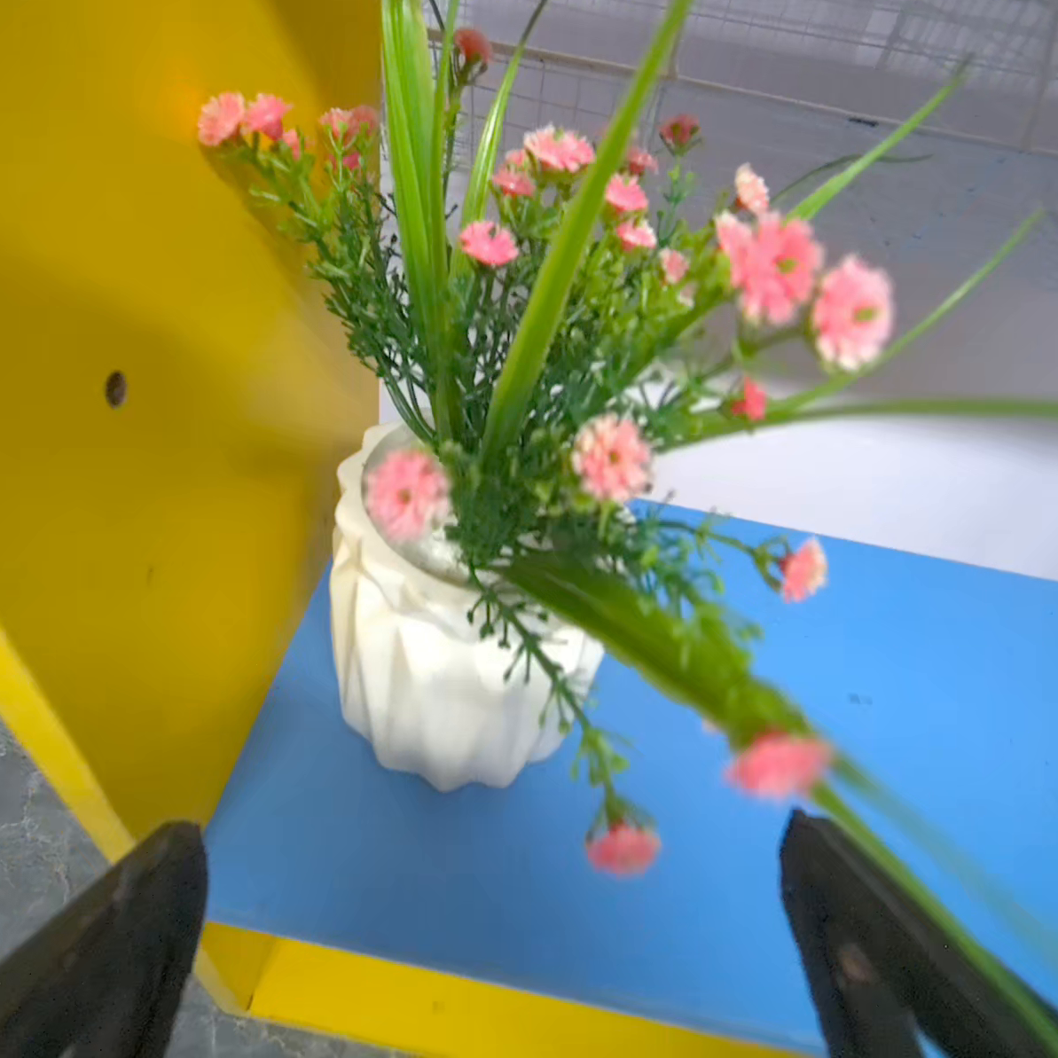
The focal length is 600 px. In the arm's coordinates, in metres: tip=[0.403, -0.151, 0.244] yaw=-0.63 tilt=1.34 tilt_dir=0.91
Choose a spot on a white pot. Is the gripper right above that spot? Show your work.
White pot: at (453, 723)
Going straight down, the gripper lands at: (432, 1010)
Gap right in the picture ≈ -0.001 m
Gap up in the picture ≈ 0.051 m
Picture right, in the arm's axes = (cos(yaw), sin(yaw)) = (cos(-0.63), sin(-0.63)) = (0.808, -0.589)
Picture up, in the arm's axes = (-sin(yaw), cos(yaw)) = (0.589, 0.808)
Move = gap right × picture right + gap up × picture up = -0.001 × (0.808, -0.589) + 0.051 × (0.589, 0.808) = (0.029, 0.042) m
Target = tip + move = (0.403, -0.151) + (0.029, 0.042) = (0.432, -0.109) m
Length of the move = √(0.029² + 0.042²) = 0.051 m
Lined up (within 0.02 m)? 0.051 ≥ 0.02, so no
